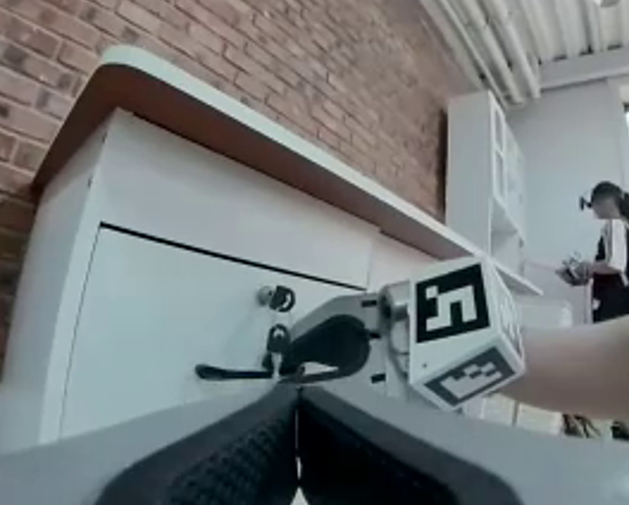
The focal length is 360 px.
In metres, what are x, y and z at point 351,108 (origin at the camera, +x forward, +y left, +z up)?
(1.348, -0.150, 0.567)

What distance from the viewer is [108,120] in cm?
21.7

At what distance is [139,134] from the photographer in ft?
0.737

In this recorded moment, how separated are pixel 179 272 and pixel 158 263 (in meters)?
0.018

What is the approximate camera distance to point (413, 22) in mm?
1826

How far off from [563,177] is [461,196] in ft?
4.700

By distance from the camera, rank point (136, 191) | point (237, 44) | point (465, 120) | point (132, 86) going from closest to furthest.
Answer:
point (132, 86) < point (136, 191) < point (237, 44) < point (465, 120)

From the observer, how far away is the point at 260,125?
230mm

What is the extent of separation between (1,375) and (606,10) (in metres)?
3.779

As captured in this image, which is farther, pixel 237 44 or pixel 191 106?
pixel 237 44

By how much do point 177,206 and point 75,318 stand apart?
10.4cm

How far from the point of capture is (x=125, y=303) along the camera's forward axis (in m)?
0.227

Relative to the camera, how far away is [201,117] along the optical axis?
22.0 cm

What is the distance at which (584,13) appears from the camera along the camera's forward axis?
6.783 feet

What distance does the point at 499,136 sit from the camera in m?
1.931

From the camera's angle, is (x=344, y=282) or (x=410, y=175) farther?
(x=410, y=175)

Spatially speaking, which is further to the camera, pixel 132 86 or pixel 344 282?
pixel 344 282

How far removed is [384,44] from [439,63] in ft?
2.399

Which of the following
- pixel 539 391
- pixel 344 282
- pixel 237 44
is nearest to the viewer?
pixel 539 391

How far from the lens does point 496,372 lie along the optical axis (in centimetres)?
22.3

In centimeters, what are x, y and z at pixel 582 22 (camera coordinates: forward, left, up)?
(216.0, -216.9, 175.7)

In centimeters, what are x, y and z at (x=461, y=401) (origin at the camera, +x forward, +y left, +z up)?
(24.4, -10.4, -10.8)

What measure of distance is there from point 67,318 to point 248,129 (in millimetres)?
170
